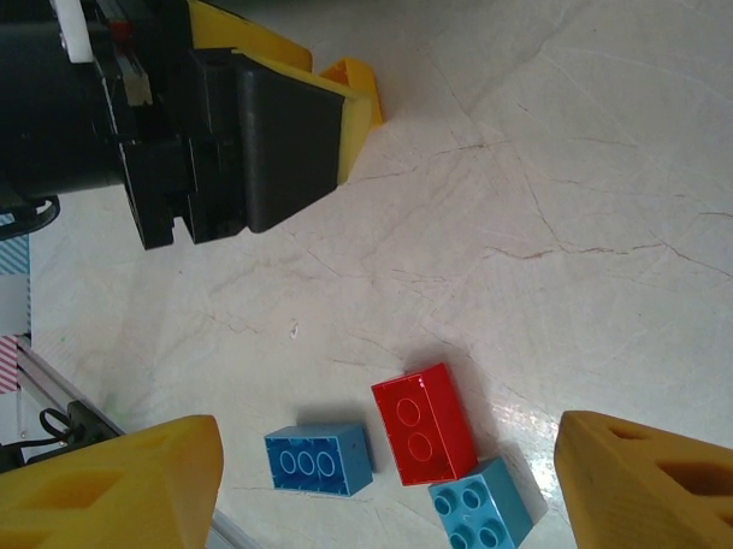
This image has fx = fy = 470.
offset from gripper axis to the light blue brick at (482, 501) (mm; use signs: + is left and up)	[-41, -102]
estimated depth of the red brick at (421, 423) (mm)	211
the red brick at (421, 423) sideways correction (mm; positive means left)	-17
the light blue brick at (482, 501) depth (mm)	194
